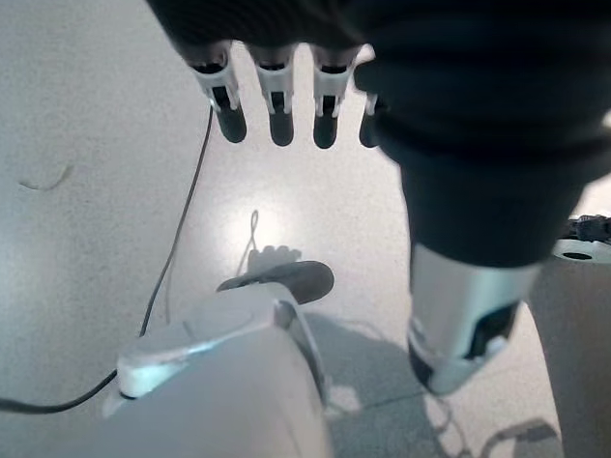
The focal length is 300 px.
Tell me the distance from the camera to the spot at pixel (x=501, y=230). 7.2 centimeters
Who's farther from the camera here, the spot at pixel (x=72, y=79) or the spot at pixel (x=18, y=323)? the spot at pixel (x=72, y=79)
If I drew a straight line from the spot at pixel (x=72, y=79) to the spot at pixel (x=389, y=388), how long would it be? 78.9 centimeters
So is the spot at pixel (x=9, y=329) further from the camera than 20 centimeters, would you say? True or false? true
